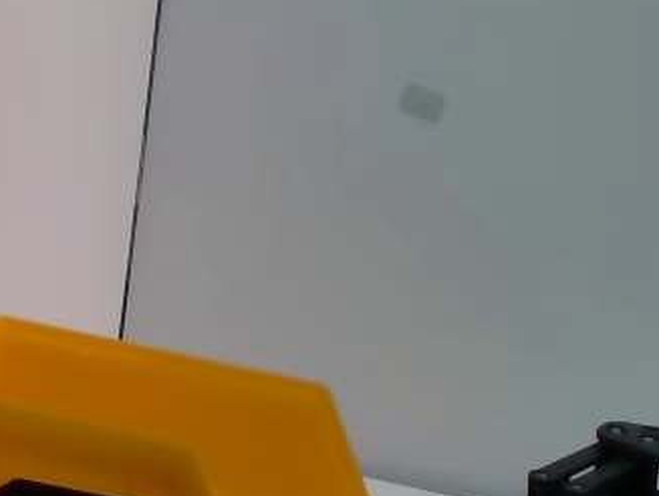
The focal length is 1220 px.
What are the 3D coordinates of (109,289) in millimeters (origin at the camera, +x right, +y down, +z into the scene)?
(-157, 30, 887)

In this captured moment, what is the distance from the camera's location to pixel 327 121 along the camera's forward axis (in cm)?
85.8

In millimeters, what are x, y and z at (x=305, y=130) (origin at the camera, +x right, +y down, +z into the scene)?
(-17, -83, 862)

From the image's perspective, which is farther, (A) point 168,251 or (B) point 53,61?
(A) point 168,251

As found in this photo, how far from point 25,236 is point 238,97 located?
0.19 m

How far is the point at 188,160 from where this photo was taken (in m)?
0.89

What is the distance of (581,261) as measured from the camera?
0.82 metres

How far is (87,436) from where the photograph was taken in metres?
0.45

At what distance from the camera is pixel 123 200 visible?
88.4 cm

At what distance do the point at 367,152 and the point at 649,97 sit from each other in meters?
0.19

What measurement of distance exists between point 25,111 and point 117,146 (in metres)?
0.12

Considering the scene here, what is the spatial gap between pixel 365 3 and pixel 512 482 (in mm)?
345

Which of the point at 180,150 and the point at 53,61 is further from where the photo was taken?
the point at 180,150

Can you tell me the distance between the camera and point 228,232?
2.894 ft

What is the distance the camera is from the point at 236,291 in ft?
2.90

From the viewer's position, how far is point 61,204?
31.78 inches

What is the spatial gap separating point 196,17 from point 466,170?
0.724 ft

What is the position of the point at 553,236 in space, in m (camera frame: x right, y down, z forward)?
(0.151, -0.008, 0.823)

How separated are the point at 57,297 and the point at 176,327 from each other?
10.7cm

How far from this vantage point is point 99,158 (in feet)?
2.76
